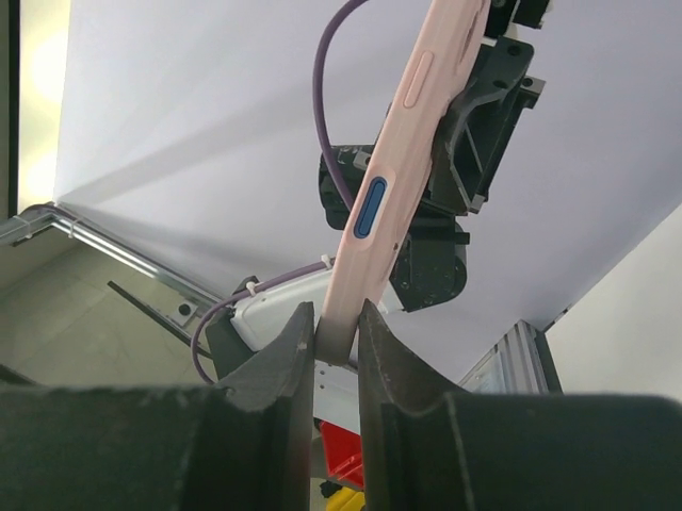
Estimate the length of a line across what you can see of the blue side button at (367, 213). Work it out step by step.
Real size ≈ 2.0 cm
Opposite edges: (358, 238), (381, 178)
Size in the image = √((381 − 358)² + (238 − 178)²) = 64 px
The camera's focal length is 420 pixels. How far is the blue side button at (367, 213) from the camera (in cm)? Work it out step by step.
Distance = focal length × real size ÷ size in the image = 420 × 2.0 ÷ 64 = 13.1 cm
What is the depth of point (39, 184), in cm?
232.1
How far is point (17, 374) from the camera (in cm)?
251.5
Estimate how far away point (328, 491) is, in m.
2.614
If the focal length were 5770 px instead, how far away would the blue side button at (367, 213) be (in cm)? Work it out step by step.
Distance = focal length × real size ÷ size in the image = 5770 × 2.0 ÷ 64 = 180.3 cm
